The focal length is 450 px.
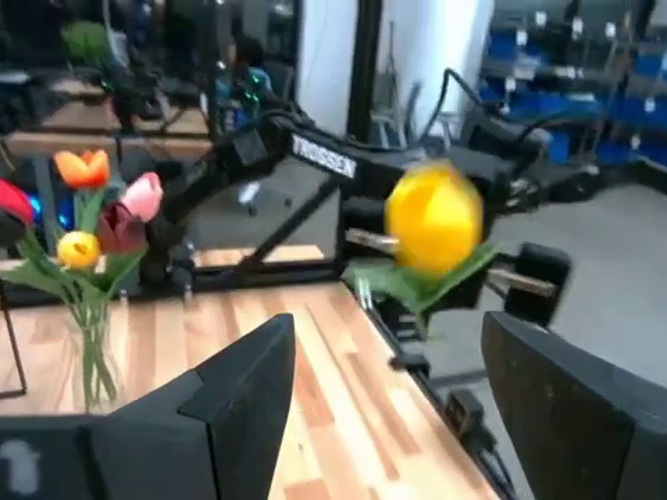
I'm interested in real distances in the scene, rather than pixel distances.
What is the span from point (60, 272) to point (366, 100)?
21.84 inches

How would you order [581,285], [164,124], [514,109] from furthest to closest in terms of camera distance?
[514,109] > [581,285] > [164,124]

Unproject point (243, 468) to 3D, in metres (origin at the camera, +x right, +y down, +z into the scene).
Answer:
(-0.014, 0.035, 0.071)

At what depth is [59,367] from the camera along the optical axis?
0.636 m

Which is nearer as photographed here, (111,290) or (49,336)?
(111,290)

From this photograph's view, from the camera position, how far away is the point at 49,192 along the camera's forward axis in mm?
1897

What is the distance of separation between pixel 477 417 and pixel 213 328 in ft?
1.426

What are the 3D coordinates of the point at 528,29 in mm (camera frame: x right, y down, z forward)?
(2127, -2398, 4795)

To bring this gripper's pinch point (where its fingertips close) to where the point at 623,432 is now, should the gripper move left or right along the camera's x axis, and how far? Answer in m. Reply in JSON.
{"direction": "right", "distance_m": 0.024}

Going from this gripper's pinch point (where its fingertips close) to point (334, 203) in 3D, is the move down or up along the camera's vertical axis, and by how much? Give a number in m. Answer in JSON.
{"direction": "up", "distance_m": 0.109}

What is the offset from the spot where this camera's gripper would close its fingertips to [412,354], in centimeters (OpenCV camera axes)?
(11.2, 14.8, 60.7)

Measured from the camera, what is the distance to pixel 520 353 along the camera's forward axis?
3.35 inches

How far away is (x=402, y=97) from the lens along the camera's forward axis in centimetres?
434.2

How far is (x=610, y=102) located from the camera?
5315 millimetres

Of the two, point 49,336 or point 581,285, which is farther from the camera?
point 581,285

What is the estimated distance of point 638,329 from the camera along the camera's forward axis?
2.602m

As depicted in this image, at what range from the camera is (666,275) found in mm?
3358

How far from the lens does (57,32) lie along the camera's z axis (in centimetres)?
361.6

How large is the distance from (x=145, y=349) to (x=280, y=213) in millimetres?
2833

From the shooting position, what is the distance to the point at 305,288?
901 mm

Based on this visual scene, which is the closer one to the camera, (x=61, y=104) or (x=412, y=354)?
(x=412, y=354)

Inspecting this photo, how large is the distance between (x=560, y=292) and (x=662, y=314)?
124.83 inches

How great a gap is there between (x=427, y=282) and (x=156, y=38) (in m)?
4.114

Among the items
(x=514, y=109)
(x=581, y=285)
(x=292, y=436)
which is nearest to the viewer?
(x=292, y=436)

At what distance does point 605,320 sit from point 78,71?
325.8cm

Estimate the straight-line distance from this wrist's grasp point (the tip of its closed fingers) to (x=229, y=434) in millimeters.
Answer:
53

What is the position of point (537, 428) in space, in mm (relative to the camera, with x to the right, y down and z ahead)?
(37, 33, 80)
